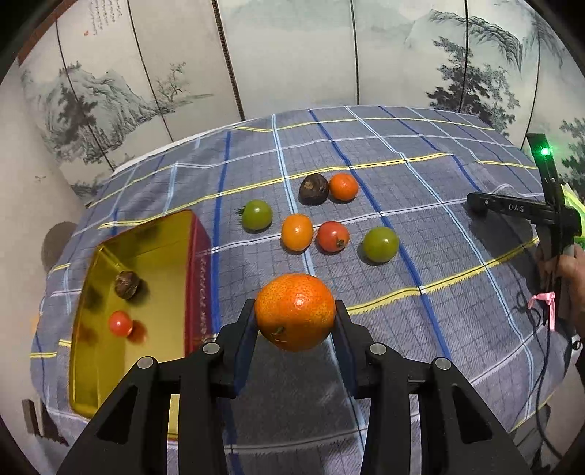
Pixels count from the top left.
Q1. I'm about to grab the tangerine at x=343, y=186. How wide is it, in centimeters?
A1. roughly 3.9 cm

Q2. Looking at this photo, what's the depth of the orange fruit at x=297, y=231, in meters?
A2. Roughly 0.223 m from the viewpoint.

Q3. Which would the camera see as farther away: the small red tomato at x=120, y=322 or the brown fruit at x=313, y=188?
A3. The brown fruit, by depth.

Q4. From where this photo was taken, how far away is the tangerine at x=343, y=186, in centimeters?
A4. It's roughly 26.3 cm from the lens.

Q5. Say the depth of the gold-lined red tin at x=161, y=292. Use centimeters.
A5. 23.2 cm from the camera.

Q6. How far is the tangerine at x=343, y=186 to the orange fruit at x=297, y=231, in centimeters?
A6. Just about 9.0 cm.

